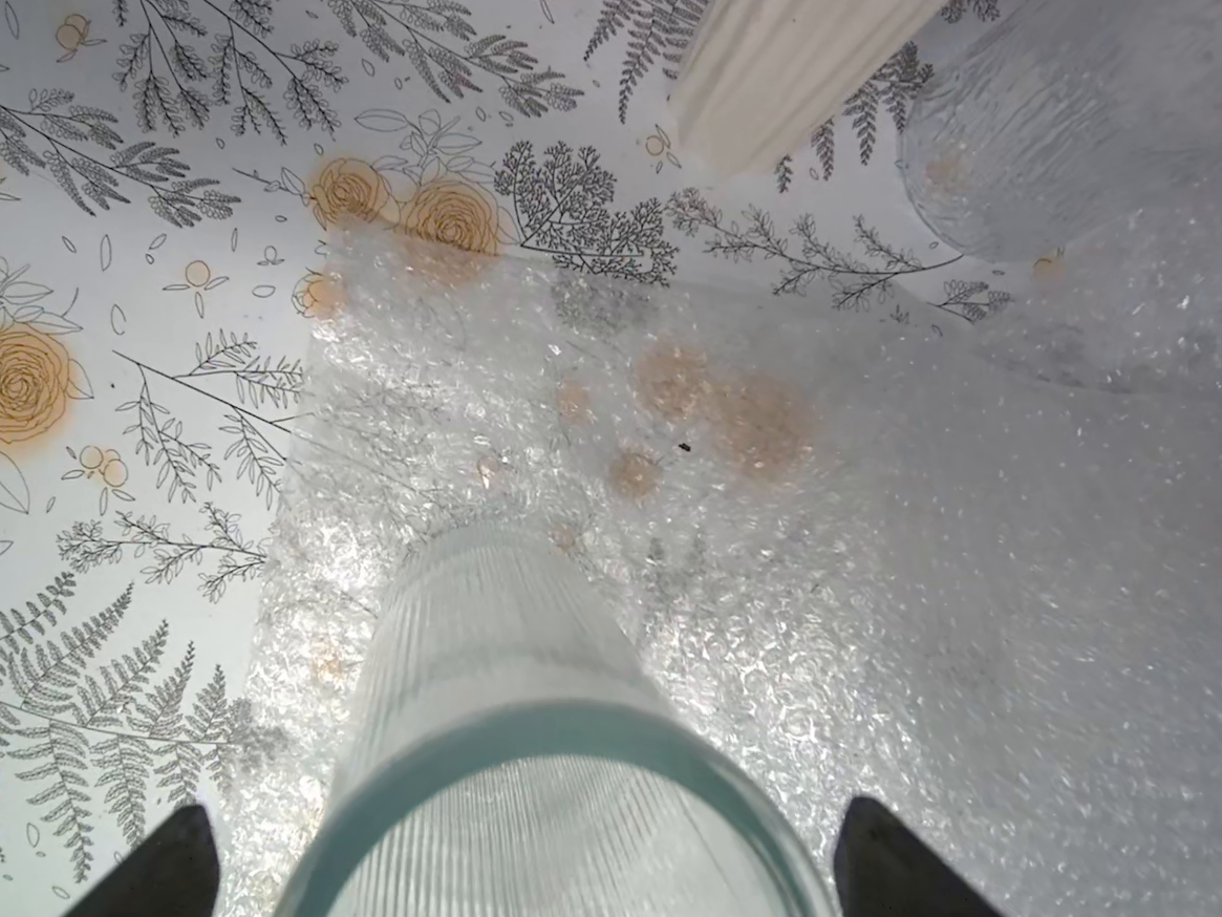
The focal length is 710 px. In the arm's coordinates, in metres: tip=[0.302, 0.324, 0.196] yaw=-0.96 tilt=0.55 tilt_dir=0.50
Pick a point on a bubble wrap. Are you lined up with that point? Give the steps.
Bubble wrap: at (1072, 576)
Spot straight below the gripper: (491, 623)
Error right in the picture ≈ 0.242 m
Error up in the picture ≈ 0.018 m
Picture right, in the arm's axes = (cos(yaw), sin(yaw)) = (cos(-0.96), sin(-0.96)) = (0.574, -0.819)
Picture up, in the arm's axes = (-sin(yaw), cos(yaw)) = (0.819, 0.574)
Move = error right × picture right + error up × picture up = 0.242 × (0.574, -0.819) + 0.018 × (0.819, 0.574) = (0.154, -0.188) m
New position = tip + move = (0.302, 0.324) + (0.154, -0.188) = (0.456, 0.136) m
Distance to move = √(0.154² + (-0.188)²) = 0.243 m
Lined up (within 0.02 m)? 0.243 ≥ 0.02, so no
